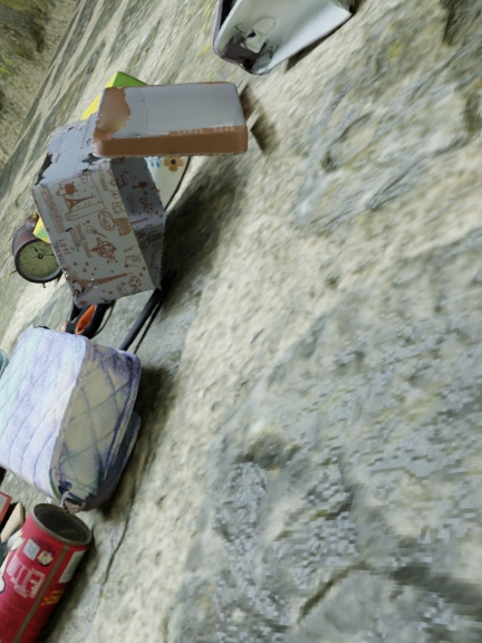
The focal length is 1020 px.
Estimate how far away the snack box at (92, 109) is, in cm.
137.9
